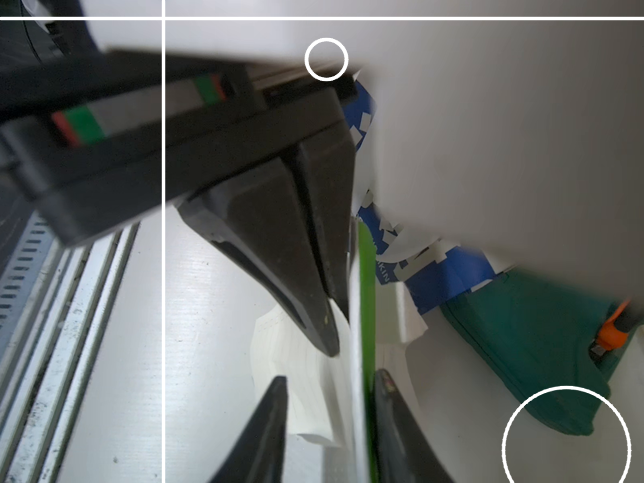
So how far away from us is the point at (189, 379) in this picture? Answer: around 0.316 metres
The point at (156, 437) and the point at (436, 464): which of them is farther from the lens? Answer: the point at (156, 437)
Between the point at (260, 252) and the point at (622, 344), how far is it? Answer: around 0.450 metres
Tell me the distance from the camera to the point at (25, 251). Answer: around 0.354 metres
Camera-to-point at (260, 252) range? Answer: around 0.077 metres
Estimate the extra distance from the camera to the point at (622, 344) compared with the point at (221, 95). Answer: around 0.248 metres
